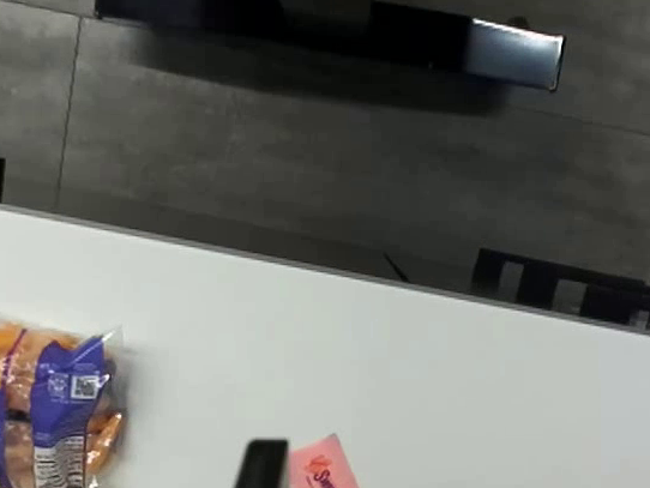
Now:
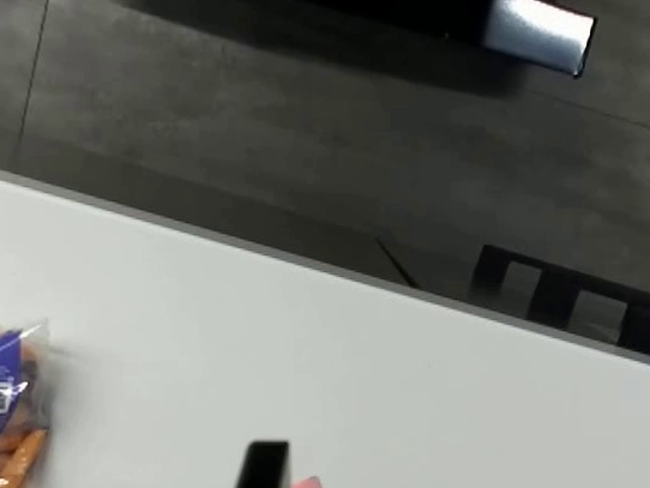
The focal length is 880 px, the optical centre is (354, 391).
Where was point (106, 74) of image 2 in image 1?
[130, 128]
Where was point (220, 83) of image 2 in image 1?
[232, 126]
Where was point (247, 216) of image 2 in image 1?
[266, 243]
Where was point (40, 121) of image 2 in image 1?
[75, 175]
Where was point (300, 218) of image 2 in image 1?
[314, 241]
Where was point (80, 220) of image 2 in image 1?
[140, 248]
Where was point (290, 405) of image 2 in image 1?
[311, 379]
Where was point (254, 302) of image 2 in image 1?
[277, 300]
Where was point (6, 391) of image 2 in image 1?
[95, 381]
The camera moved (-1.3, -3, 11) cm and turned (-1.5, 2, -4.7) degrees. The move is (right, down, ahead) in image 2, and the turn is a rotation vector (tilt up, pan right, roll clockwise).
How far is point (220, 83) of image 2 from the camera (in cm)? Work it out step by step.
Match in image 1: (232, 126)
Lens distortion: small
With the camera's turn undone = (232, 126) rotated by (1.5, -2, 4.7) degrees = (223, 89)
Shift in y = 89 - 83 = 6 px, too small to triangulate
Estimated depth ~ 118.4 cm
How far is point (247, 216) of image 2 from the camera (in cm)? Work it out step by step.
Match in image 1: (266, 243)
Lens distortion: small
With the camera's turn undone = (266, 243) rotated by (1.5, -2, 4.7) degrees = (248, 211)
Shift in y = 211 - 216 = -5 px, too small to triangulate
Estimated depth ~ 119.3 cm
